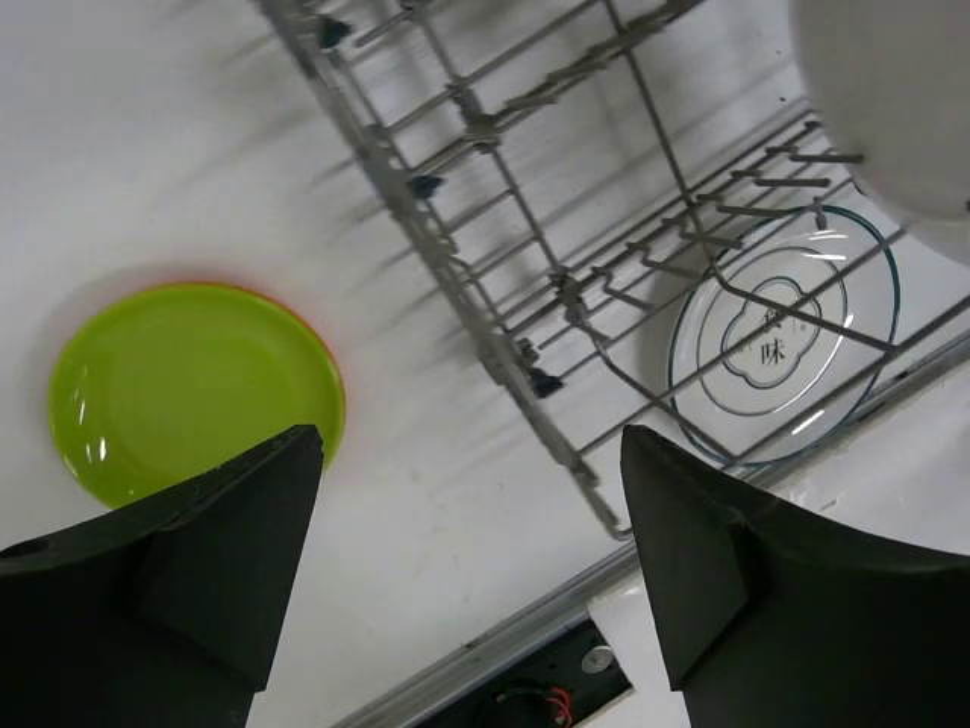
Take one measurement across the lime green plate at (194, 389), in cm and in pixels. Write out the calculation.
True size ~ 15.1 cm
Edges: (49, 414), (334, 359)
Size in pixels = sqrt((334 - 49)**2 + (414 - 359)**2) = 290 px
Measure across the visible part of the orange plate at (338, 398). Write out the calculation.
True size ~ 15.0 cm
Edges: (48, 414), (332, 359)
Size in pixels = sqrt((332 - 48)**2 + (414 - 359)**2) = 289 px
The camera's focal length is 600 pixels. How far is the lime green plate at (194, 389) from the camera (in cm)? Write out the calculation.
Distance from the camera = focal length * true size / size in pixels = 600 * 15.1 / 290 = 31.2 cm
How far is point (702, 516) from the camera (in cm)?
9.1
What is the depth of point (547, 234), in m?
0.37
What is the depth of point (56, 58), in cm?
27.0
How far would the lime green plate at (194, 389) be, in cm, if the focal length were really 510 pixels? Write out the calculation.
Distance from the camera = focal length * true size / size in pixels = 510 * 15.1 / 290 = 26.6 cm
